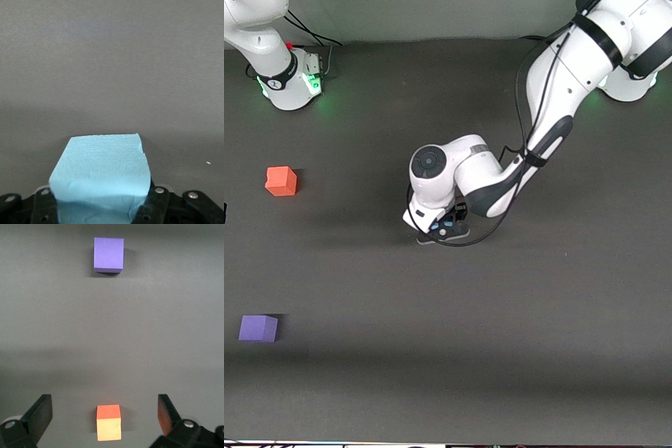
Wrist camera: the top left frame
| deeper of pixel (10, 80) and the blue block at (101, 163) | Pixel (10, 80) |
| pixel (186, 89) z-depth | 6.1 inches |
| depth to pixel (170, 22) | 6.0 inches |
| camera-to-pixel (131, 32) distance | 6.0 inches |
